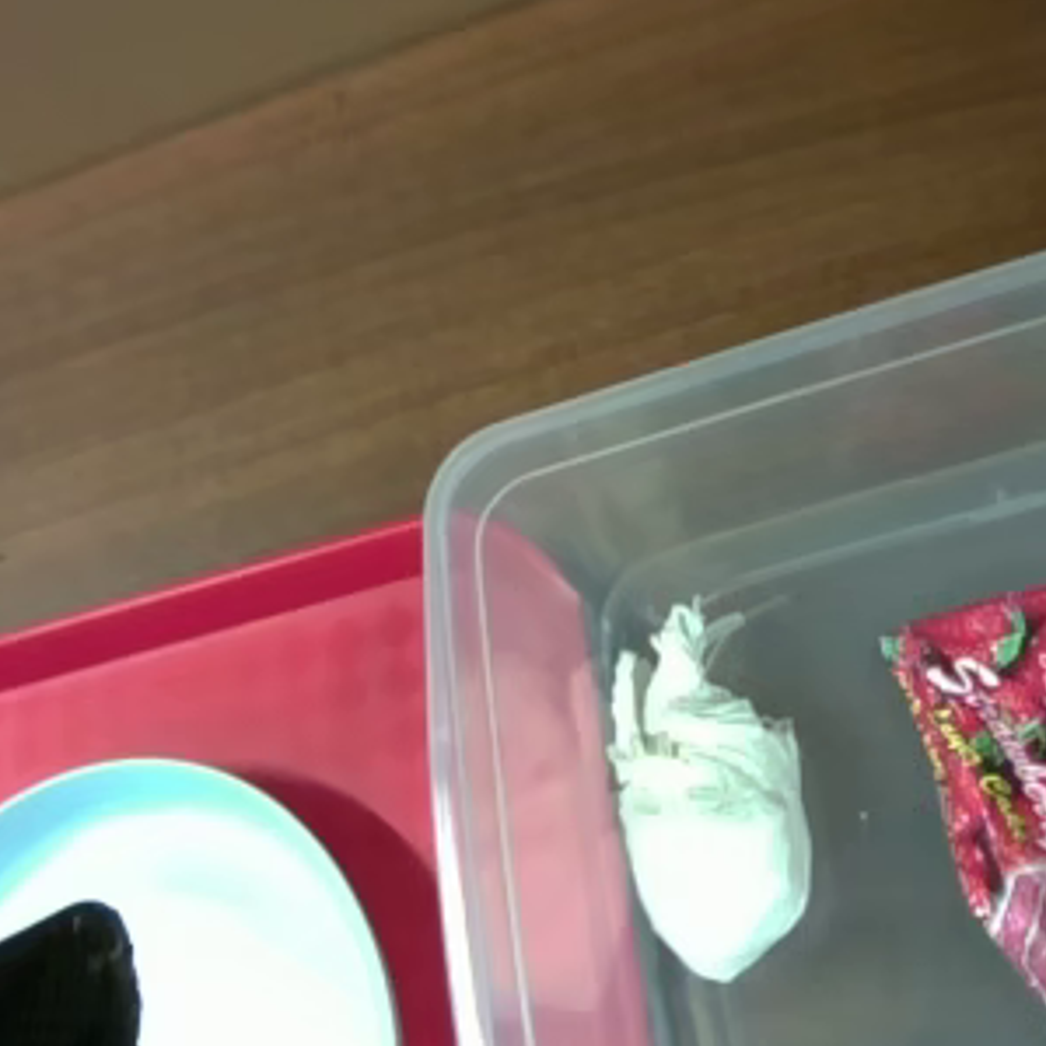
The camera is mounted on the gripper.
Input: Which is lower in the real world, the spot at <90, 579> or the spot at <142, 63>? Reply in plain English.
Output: The spot at <90, 579> is lower.
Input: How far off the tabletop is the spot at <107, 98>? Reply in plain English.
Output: It's 0.023 m up.
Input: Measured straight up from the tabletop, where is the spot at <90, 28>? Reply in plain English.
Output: It's 0.053 m up.
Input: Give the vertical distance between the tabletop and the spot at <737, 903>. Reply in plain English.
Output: Its height is 0.038 m.
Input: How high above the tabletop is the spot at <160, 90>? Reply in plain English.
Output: Its height is 0.018 m.
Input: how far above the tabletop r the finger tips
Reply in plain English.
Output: The tips are 0.206 m up.
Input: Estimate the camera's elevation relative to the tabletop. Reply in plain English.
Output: The camera is at 0.303 m.
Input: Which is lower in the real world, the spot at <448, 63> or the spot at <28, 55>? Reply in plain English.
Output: It's the spot at <448, 63>.
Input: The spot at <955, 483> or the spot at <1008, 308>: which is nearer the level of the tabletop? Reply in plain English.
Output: The spot at <955, 483> is lower.
